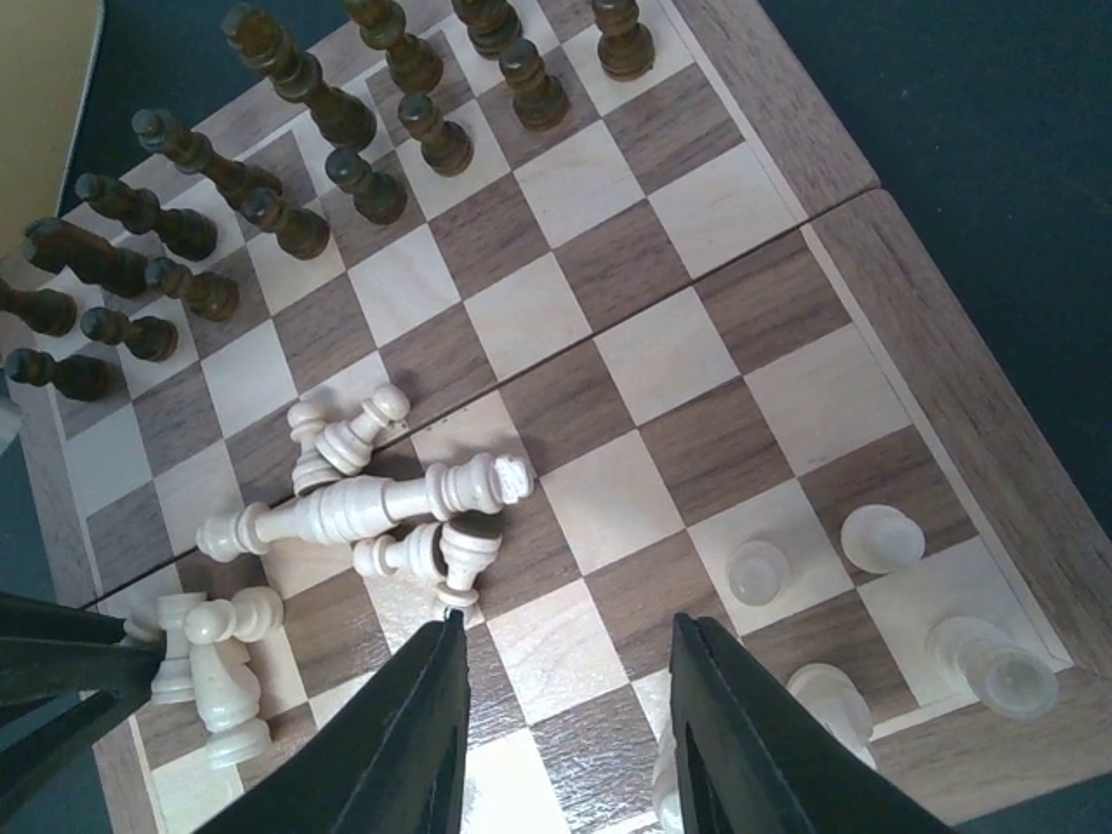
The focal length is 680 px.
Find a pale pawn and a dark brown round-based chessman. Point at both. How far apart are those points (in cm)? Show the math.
Pale pawn: pixel (344, 443), depth ≈ 19.1 cm
Dark brown round-based chessman: pixel (445, 143), depth ≈ 20.0 cm
Offset across the image ≈ 9.2 cm
Depth offset = 20.0 - 19.1 = 0.9 cm
Distance = √(offset across the image² + depth offset²) = √(9.2² + 0.9²) = 9.2 cm
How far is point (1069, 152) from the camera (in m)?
0.186
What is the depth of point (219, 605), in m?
0.187
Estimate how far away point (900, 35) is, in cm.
20.3
